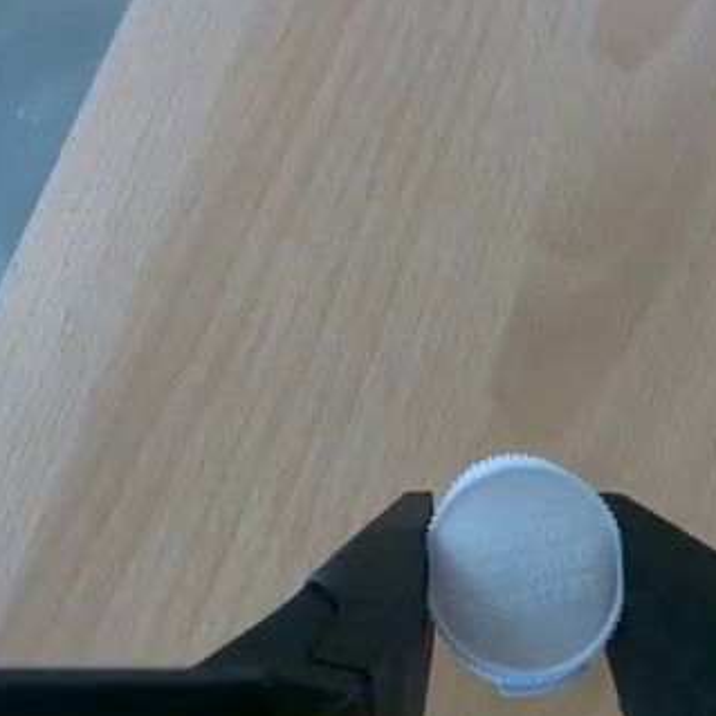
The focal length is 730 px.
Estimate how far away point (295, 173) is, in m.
0.169
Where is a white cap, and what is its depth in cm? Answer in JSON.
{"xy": [524, 575], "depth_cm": 8.9}
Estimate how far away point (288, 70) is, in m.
0.175
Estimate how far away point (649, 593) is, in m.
0.082
